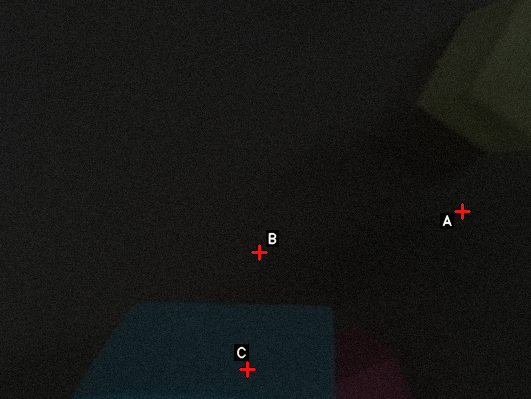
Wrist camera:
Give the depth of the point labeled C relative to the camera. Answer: ~5.4 inches.
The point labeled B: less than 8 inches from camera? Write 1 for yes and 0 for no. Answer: 0
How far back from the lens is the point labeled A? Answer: ~14.8 inches.
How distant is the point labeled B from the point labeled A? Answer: ~5.3 inches.
